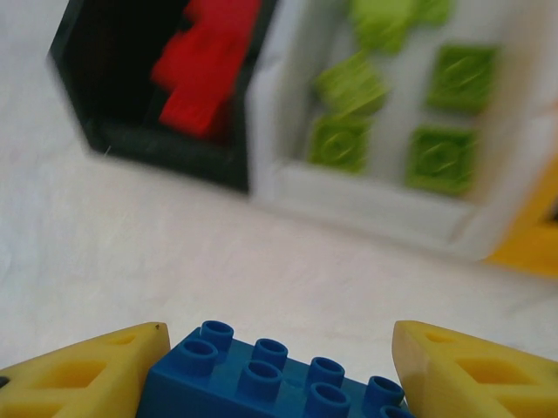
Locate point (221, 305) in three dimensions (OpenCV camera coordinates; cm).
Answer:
(-3.4, 6.1, 22.0)

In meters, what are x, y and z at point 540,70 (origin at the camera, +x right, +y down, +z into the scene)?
(0.105, -0.055, 0.134)

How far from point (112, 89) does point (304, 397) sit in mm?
215

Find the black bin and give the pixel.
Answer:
(97,122)

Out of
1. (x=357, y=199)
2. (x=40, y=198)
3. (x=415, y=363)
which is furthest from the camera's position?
(x=40, y=198)

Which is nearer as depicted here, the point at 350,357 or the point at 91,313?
the point at 350,357

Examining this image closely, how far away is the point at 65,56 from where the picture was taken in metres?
0.184

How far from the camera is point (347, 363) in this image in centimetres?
19.8

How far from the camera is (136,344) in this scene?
76 mm

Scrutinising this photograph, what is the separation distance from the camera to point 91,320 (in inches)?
9.43

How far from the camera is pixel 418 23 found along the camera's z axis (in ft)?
0.706

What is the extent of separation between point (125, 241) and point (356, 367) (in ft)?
0.572

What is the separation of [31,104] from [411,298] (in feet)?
1.081

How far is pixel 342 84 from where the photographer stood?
0.204 meters

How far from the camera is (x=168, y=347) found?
0.298ft

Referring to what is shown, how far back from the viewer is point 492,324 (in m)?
0.185

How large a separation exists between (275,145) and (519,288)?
0.502 feet

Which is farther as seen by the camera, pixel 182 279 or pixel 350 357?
pixel 182 279

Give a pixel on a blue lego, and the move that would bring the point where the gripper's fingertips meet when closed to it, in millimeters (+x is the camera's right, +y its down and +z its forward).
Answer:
(262, 383), offset (-4, -2, -27)
